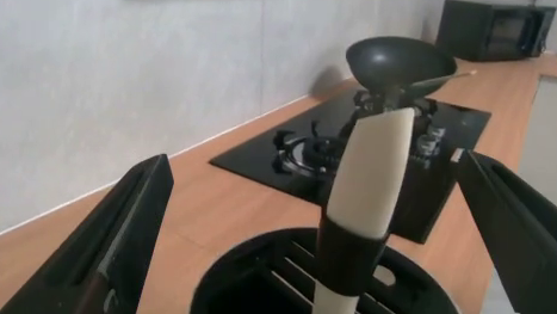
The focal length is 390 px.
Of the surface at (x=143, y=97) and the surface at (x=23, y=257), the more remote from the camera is the surface at (x=143, y=97).
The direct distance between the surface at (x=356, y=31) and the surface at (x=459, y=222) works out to 883 mm.
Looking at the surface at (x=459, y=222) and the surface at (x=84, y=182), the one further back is the surface at (x=84, y=182).
